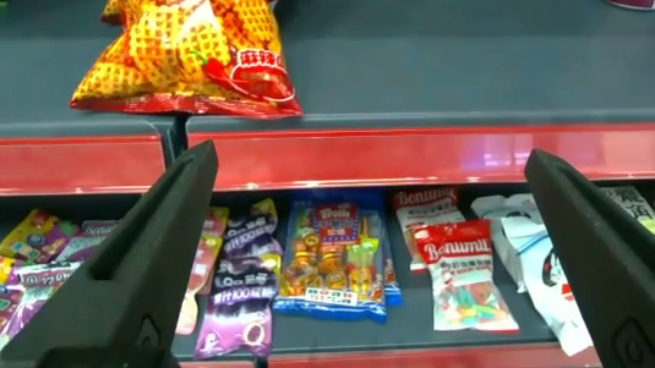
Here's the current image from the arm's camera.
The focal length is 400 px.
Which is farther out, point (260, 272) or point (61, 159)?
point (260, 272)

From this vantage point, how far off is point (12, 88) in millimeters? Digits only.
312

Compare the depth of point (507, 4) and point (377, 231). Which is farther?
point (377, 231)

